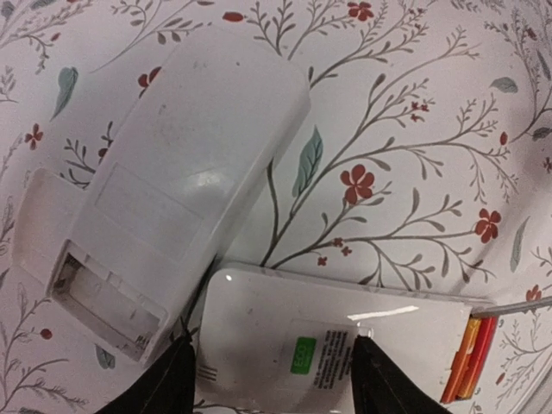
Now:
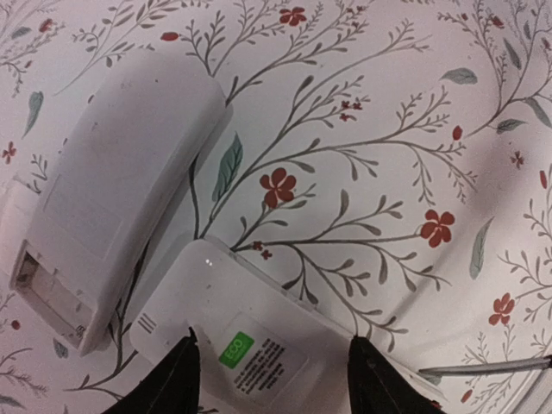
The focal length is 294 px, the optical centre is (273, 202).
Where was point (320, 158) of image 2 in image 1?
[395, 156]
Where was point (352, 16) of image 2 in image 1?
[414, 18]
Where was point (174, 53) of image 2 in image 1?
[242, 35]
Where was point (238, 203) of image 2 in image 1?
[319, 198]
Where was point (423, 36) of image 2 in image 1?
[474, 44]
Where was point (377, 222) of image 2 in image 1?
[442, 219]
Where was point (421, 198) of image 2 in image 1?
[476, 198]
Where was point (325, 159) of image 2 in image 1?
[399, 158]
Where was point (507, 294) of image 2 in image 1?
[536, 286]
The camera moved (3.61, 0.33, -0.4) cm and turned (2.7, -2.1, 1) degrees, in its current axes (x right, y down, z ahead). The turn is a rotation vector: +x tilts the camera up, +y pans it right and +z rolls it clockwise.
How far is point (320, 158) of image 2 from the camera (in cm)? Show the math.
Same point in image 1: (395, 156)
Lens distortion: too large to triangulate
Depth by eye ≈ 12.0 cm
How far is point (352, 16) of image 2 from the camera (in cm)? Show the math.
Same point in image 1: (414, 18)
Lens distortion: too large to triangulate
Depth by eye ≈ 12.8 cm
